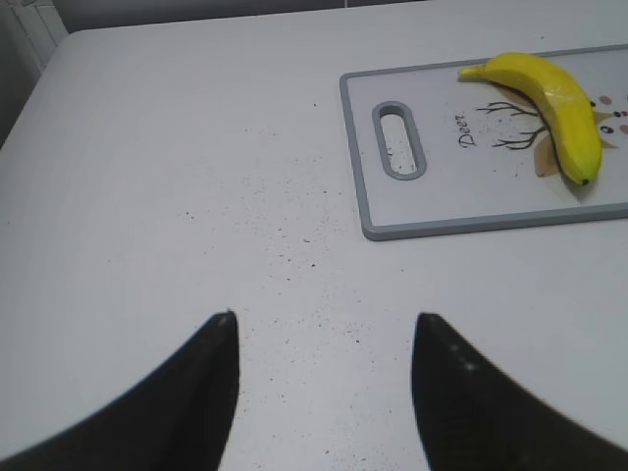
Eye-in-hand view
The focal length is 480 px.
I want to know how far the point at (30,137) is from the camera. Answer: From the viewpoint of this photo, the point at (30,137) is 0.517 meters away.
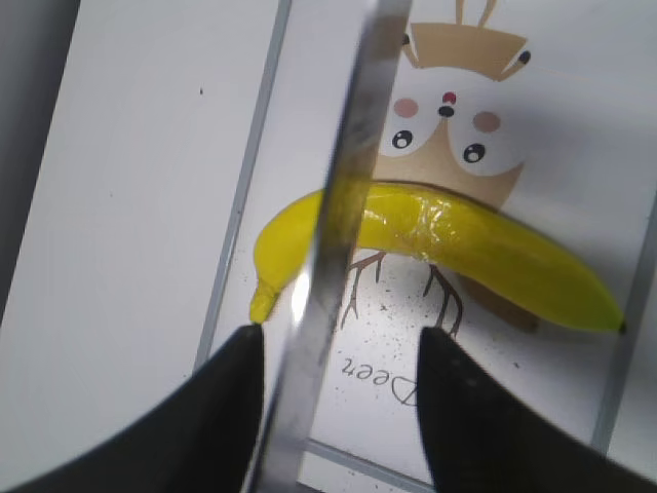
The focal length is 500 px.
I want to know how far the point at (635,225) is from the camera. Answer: From the viewpoint of this photo, the point at (635,225) is 0.245 meters away.
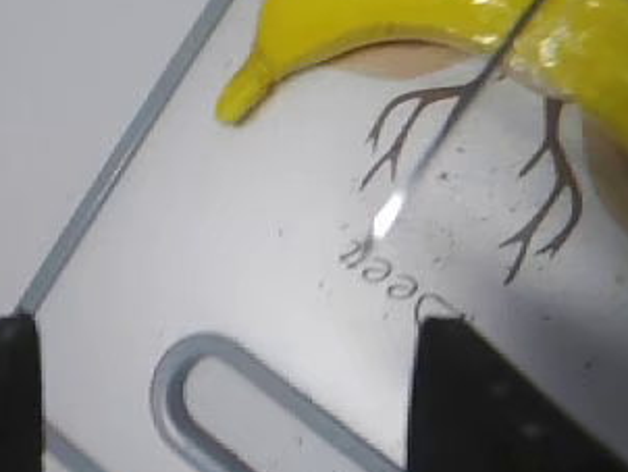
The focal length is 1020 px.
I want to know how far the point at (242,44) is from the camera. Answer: From the viewpoint of this photo, the point at (242,44) is 0.353 meters away.
